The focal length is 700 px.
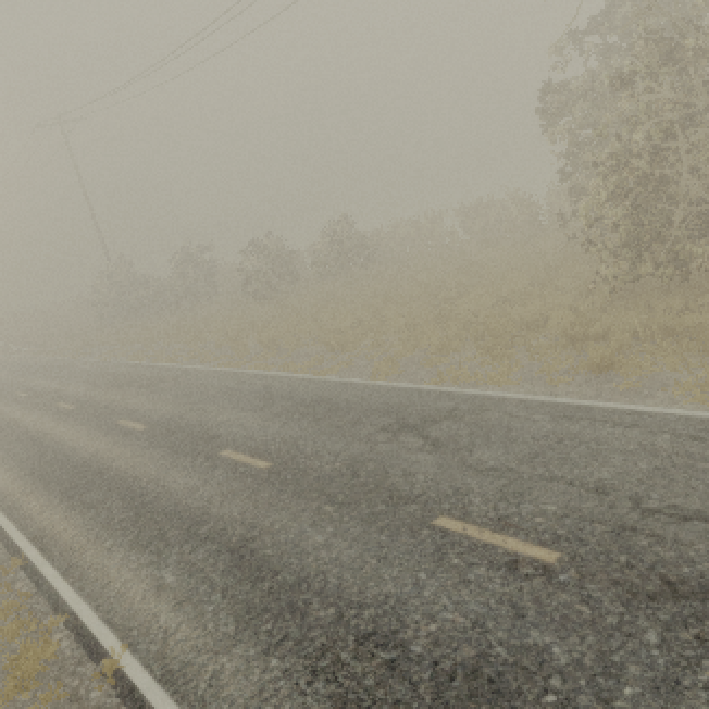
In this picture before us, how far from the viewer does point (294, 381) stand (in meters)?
16.8

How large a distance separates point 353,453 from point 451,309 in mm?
7419

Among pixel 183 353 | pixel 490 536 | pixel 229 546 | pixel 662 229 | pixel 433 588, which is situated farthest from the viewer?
pixel 183 353

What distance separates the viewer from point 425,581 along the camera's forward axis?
743 cm

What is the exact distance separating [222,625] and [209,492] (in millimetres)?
3845

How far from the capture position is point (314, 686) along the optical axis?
6479 mm

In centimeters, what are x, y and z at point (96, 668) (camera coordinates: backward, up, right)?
(-805, -369, -304)

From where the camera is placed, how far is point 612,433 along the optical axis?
373 inches

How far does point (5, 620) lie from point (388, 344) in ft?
36.1

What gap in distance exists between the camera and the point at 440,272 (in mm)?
24288

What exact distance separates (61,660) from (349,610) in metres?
3.91

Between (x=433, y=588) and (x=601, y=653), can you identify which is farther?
(x=433, y=588)

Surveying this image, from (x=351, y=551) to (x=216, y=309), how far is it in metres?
25.8

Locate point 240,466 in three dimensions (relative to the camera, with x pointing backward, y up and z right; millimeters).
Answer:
(-12194, -1981, -2029)

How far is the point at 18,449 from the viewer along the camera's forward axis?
1841 cm

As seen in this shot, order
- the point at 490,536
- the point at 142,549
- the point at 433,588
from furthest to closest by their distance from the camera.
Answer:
the point at 142,549 → the point at 490,536 → the point at 433,588

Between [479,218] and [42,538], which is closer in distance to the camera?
[42,538]

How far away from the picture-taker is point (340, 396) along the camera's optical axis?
14495 mm

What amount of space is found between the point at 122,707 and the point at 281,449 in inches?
223

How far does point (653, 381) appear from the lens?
11206 mm

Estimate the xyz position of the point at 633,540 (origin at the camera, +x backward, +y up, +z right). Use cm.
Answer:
(-707, -187, 279)

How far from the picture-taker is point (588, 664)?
5.73m

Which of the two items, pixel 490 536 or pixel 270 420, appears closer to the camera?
pixel 490 536
